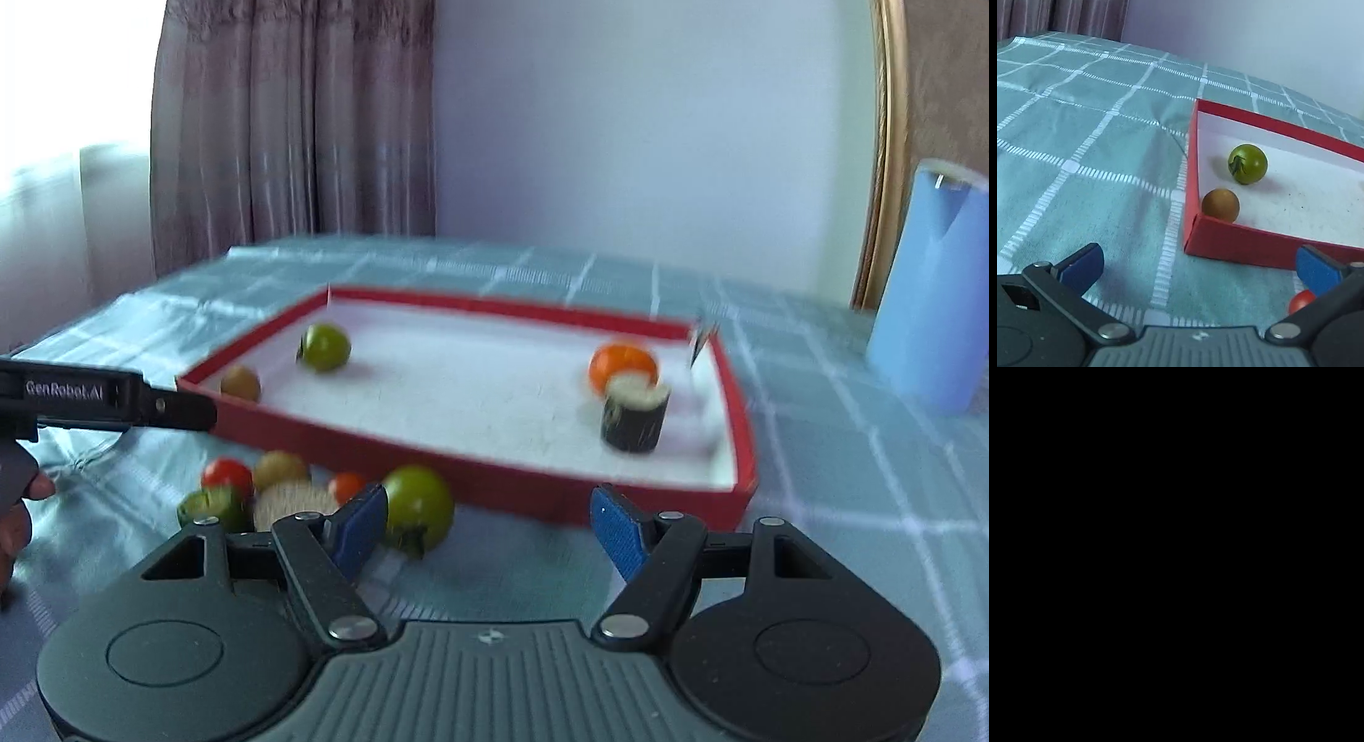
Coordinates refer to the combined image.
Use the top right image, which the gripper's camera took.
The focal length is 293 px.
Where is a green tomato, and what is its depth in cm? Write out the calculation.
Position in the image: (1247, 164)
Edges: (1237, 145), (1258, 181)
Apparent size = sqrt((1258 - 1237)^2 + (181 - 145)^2) = 42 px
Physical size ≈ 3.6 cm
Depth = focal length * physical size / apparent size = 293 * 3.6 / 42 = 25.1 cm
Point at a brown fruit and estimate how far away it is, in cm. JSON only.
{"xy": [1220, 204], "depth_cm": 19.5}
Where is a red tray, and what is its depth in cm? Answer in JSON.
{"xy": [1247, 244], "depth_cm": 17.2}
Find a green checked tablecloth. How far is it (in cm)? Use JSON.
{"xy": [1032, 147], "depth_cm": 21.9}
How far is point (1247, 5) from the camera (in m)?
1.03
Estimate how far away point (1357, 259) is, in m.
0.18
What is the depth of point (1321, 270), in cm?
10.8
